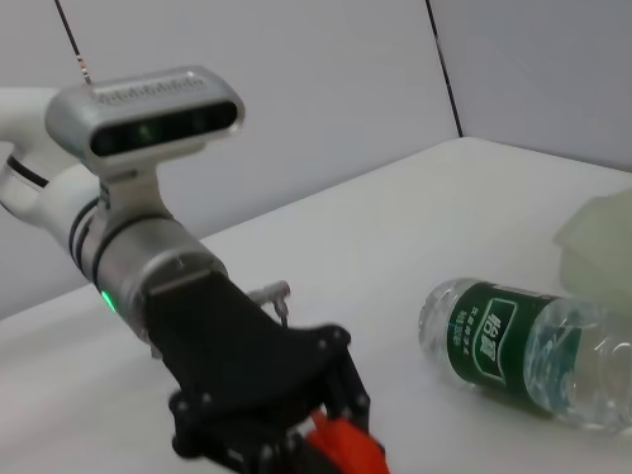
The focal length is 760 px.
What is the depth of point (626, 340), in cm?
37.6
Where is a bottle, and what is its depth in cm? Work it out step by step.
Pixel: (587, 363)
Opposite edges: (561, 418), (595, 304)
Size in pixels = √((595 - 561)² + (418 - 304)²) = 119 px
Actual size ≈ 6.1 cm
Distance = focal length × actual size / size in pixels = 760 × 6.1 / 119 = 39.0 cm
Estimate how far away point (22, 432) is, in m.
0.577
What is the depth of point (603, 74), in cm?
69.9
